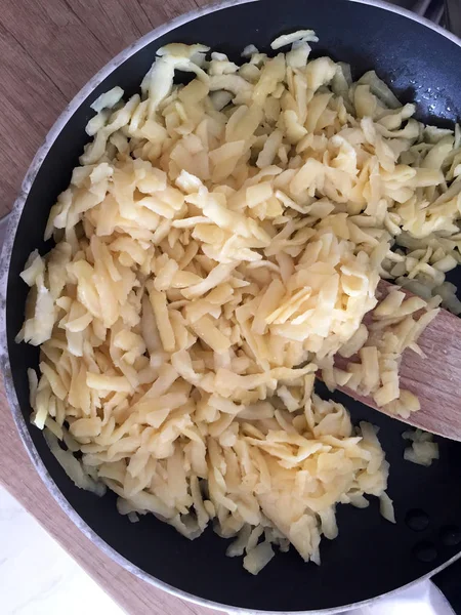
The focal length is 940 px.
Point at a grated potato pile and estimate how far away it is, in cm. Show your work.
Location: (239, 293)
Opposite edges: (169, 523), (312, 35)
Size in pixels = sqrt((312 - 169)^2 + (523 - 35)^2) = 509 px
Actual size ≈ 20.0 cm
Distance from the camera = focal length * actual size / size in pixels = 940 * 20.0 / 509 = 36.9 cm
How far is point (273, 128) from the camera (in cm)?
38.4
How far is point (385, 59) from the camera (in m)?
0.384
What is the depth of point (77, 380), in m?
0.348
